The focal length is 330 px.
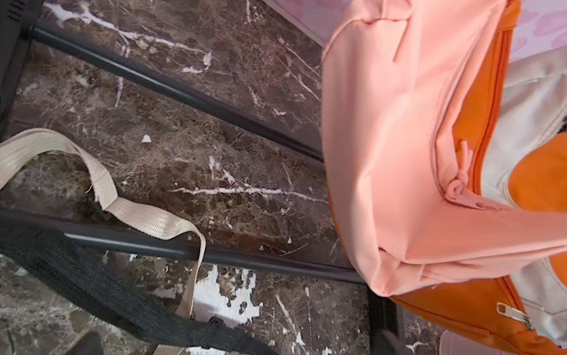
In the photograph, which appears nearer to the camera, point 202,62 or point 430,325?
point 202,62

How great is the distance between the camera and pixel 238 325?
378 millimetres

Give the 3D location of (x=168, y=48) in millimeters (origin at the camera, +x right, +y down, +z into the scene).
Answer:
(-140, -145, 377)

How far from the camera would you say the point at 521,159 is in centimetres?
38.4

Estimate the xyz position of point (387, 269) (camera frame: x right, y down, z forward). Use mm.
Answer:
(74, 62, 261)

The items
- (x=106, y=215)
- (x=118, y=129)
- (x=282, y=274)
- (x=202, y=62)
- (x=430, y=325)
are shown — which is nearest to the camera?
(x=106, y=215)

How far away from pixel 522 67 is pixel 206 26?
0.341 meters

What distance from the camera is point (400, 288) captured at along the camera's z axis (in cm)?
26.1

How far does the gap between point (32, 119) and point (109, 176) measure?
8.0cm

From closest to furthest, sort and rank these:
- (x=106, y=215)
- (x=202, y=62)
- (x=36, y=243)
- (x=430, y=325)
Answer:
(x=36, y=243) < (x=106, y=215) < (x=202, y=62) < (x=430, y=325)

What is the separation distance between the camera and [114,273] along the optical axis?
269mm

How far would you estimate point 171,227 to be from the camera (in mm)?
293

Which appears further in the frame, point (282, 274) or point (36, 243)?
point (282, 274)

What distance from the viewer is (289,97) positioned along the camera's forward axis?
0.516 m

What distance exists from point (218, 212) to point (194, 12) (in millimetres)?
247

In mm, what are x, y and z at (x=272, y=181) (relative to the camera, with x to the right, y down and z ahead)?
(-19, 4, 457)

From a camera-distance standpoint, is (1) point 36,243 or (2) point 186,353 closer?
(1) point 36,243

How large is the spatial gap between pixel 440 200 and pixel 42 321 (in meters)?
0.346

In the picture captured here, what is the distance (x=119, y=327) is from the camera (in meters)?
0.275

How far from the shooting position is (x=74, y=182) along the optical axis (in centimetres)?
28.1

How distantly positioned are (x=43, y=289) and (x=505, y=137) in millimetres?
429

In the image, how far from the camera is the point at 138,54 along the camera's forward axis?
348 mm

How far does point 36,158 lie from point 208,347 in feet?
0.782
